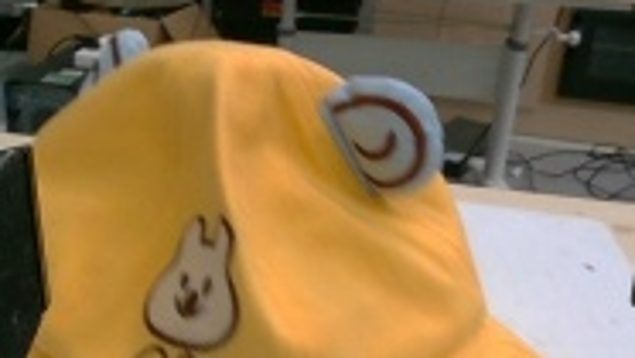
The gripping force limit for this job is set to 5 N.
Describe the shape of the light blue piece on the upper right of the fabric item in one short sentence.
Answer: It is a rounded, ear-like shape with a flat edge where it joins the fabric.
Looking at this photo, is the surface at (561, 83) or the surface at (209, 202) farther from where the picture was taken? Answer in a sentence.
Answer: When the surface at (561, 83) and the surface at (209, 202) are compared by camera distance, the farther is the surface at (561, 83).
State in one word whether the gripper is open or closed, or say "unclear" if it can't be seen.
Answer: Unclear
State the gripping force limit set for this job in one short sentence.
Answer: The gripping force limit is 5 N.
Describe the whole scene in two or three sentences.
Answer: A yellow fabric hat with light blue ear-like pieces and a cartoon animal face on it fills most of the view. Behind it are a pale work surface, metal legs or posts, a cardboard box and some dark equipment. Black cables lie tangled in the background on the right.
